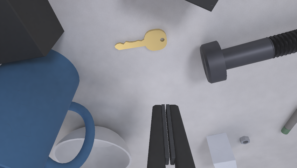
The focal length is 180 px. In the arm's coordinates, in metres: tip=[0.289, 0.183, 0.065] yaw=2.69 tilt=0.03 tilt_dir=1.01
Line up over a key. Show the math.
Key: at (148, 41)
Spot straight below the gripper: (160, 50)
Gap right in the image ≈ -0.012 m
Gap up in the image ≈ 0.012 m
Image right, in the arm's axes = (cos(yaw), sin(yaw)) = (cos(2.69), sin(2.69)) = (-0.900, 0.436)
Image up, in the arm's axes = (-sin(yaw), cos(yaw)) = (-0.436, -0.900)
Move = gap right × image right + gap up × image up = -0.012 × (-0.900, 0.436) + 0.012 × (-0.436, -0.900) = (0.006, -0.016) m
Target = tip + move = (0.289, 0.183) + (0.006, -0.016) = (0.295, 0.167) m
Length of the move = √(0.006² + (-0.016)²) = 0.017 m
Lined up already (within 0.02 m)? 0.017 < 0.02, so yes
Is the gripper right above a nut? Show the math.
Nut: at (244, 140)
Spot straight below the gripper: (160, 50)
Gap right in the image ≈ 0.134 m
Gap up in the image ≈ -0.161 m
Image right, in the arm's axes = (cos(yaw), sin(yaw)) = (cos(2.69), sin(2.69)) = (-0.900, 0.436)
Image up, in the arm's axes = (-sin(yaw), cos(yaw)) = (-0.436, -0.900)
Move = gap right × image right + gap up × image up = 0.134 × (-0.900, 0.436) + (-0.161) × (-0.436, -0.900) = (-0.050, 0.203) m
Target = tip + move = (0.289, 0.183) + (-0.050, 0.203) = (0.239, 0.386) m
Length of the move = √((-0.050)² + 0.203²) = 0.209 m
Lined up (within 0.02 m)? 0.209 ≥ 0.02, so no
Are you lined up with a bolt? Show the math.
Bolt: at (244, 54)
Spot straight below the gripper: (160, 50)
Gap right in the image ≈ 0.071 m
Gap up in the image ≈ 0.011 m (as if seen from straight overhead; perspective puts the point's pixel below the landing spot)
Image right, in the arm's axes = (cos(yaw), sin(yaw)) = (cos(2.69), sin(2.69)) = (-0.900, 0.436)
Image up, in the arm's axes = (-sin(yaw), cos(yaw)) = (-0.436, -0.900)
Move = gap right × image right + gap up × image up = 0.071 × (-0.900, 0.436) + 0.011 × (-0.436, -0.900) = (-0.069, 0.021) m
Target = tip + move = (0.289, 0.183) + (-0.069, 0.021) = (0.220, 0.204) m
Length of the move = √((-0.069)² + 0.021²) = 0.072 m
Lined up (within 0.02 m)? 0.072 ≥ 0.02, so no
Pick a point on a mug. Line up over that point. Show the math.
Mug: at (39, 111)
Spot straight below the gripper: (160, 50)
Gap right in the image ≈ -0.098 m
Gap up in the image ≈ -0.010 m
Image right, in the arm's axes = (cos(yaw), sin(yaw)) = (cos(2.69), sin(2.69)) = (-0.900, 0.436)
Image up, in the arm's axes = (-sin(yaw), cos(yaw)) = (-0.436, -0.900)
Move = gap right × image right + gap up × image up = -0.098 × (-0.900, 0.436) + (-0.010) × (-0.436, -0.900) = (0.093, -0.034) m
Target = tip + move = (0.289, 0.183) + (0.093, -0.034) = (0.382, 0.149) m
Length of the move = √(0.093² + (-0.034)²) = 0.099 m
Lined up already (within 0.02 m)? 0.099 ≥ 0.02, so no
